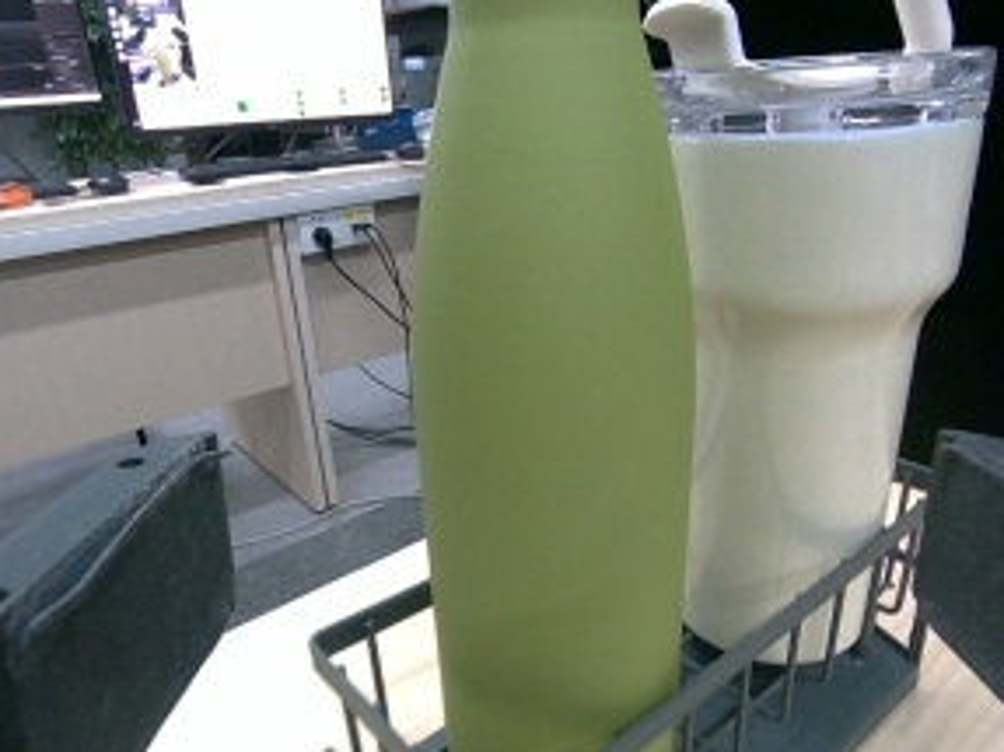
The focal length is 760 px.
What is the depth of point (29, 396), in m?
1.342
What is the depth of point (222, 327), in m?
1.518
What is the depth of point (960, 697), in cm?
32.7
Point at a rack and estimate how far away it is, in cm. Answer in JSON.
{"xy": [767, 725], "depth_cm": 29.3}
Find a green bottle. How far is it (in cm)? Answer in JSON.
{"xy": [554, 337], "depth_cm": 14.9}
